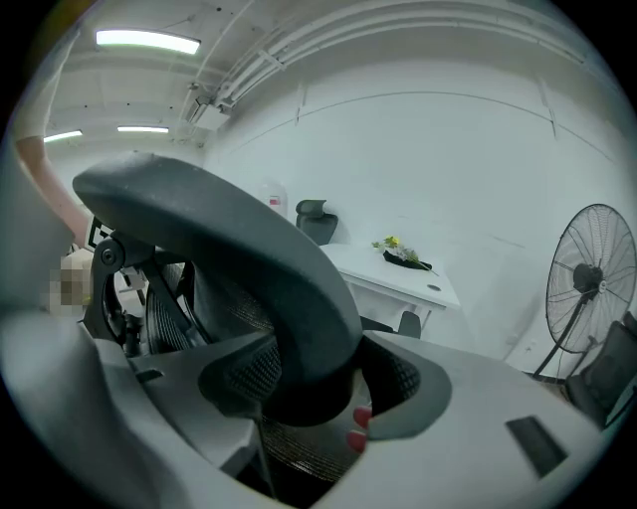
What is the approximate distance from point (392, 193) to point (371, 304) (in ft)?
3.378

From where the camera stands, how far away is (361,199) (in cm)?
126.8

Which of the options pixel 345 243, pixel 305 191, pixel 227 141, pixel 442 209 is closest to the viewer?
pixel 442 209

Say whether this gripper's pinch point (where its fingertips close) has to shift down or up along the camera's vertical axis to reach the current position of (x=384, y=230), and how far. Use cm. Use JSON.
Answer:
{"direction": "up", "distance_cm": 25.6}

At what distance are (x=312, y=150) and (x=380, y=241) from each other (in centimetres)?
120.8

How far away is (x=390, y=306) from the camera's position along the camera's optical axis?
128.7 centimetres

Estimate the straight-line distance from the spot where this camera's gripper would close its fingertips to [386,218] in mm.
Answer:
1257

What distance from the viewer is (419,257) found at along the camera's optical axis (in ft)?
3.521

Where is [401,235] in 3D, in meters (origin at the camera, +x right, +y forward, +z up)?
(0.659, 1.128, 0.155)

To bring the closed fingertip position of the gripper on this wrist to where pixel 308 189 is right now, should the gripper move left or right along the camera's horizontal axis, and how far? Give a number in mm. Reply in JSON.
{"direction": "left", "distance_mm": 122}

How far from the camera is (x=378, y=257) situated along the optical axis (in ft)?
3.500

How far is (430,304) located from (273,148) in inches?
93.64

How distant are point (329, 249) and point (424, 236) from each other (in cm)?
74.8

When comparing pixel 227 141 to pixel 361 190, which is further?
pixel 227 141

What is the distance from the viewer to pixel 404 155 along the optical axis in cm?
99.0

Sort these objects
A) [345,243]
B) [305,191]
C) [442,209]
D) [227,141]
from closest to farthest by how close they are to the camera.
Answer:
[442,209] → [345,243] → [305,191] → [227,141]

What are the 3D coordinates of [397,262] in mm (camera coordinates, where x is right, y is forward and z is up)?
(524, 954, -58)

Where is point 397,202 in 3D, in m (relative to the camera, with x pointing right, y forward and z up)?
(0.623, 1.100, 0.418)

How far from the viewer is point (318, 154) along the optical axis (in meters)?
1.433

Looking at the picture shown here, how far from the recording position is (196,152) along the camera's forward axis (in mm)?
3457

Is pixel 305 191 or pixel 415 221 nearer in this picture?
pixel 415 221

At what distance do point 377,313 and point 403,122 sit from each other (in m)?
1.738

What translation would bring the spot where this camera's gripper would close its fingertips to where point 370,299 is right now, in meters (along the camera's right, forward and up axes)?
(0.499, 1.282, -0.386)

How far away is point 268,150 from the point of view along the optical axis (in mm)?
1858

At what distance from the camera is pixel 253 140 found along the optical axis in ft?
6.657

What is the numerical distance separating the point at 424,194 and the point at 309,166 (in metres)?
1.180

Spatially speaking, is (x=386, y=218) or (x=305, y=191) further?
(x=305, y=191)
